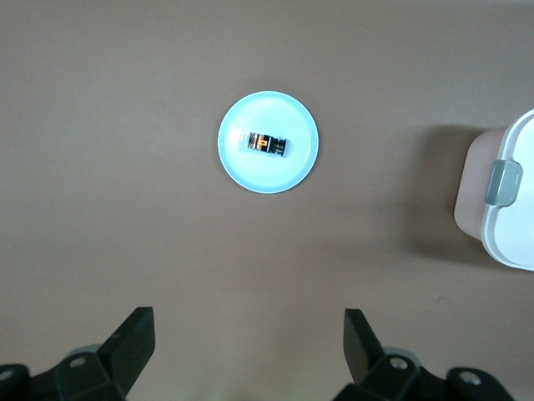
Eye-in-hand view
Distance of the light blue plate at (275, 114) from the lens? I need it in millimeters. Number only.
600
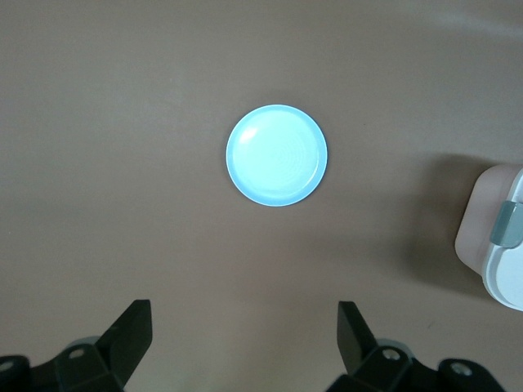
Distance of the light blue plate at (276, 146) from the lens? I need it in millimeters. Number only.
591
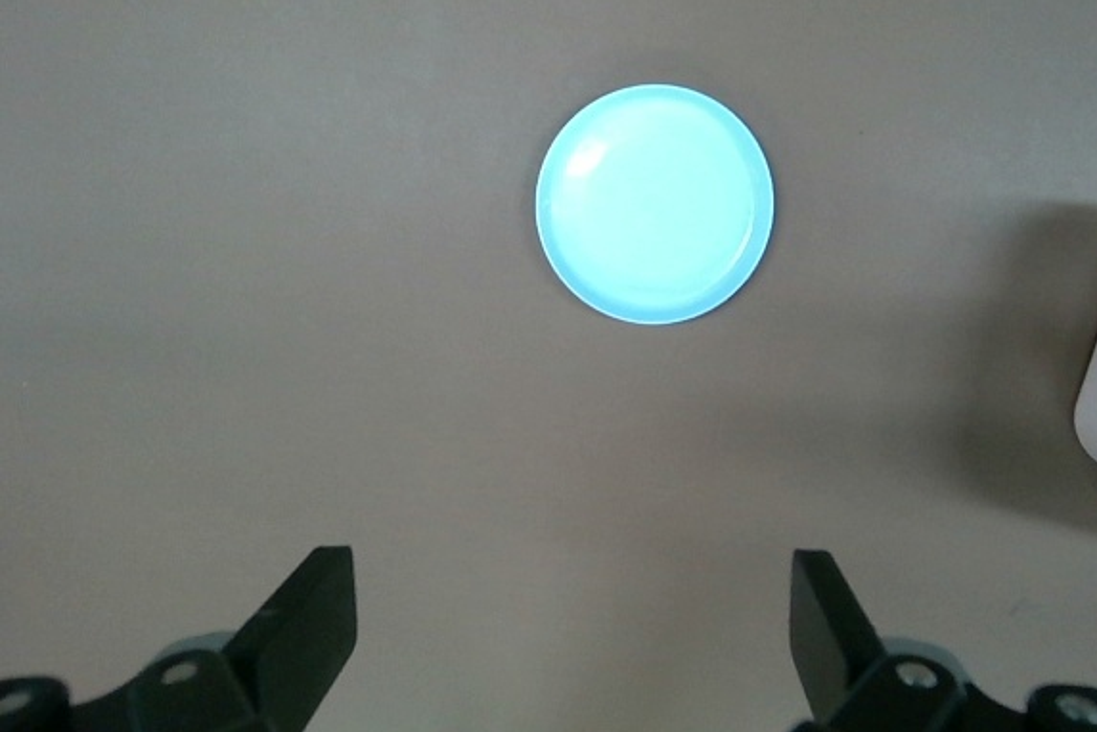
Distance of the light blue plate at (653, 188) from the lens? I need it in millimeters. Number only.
589
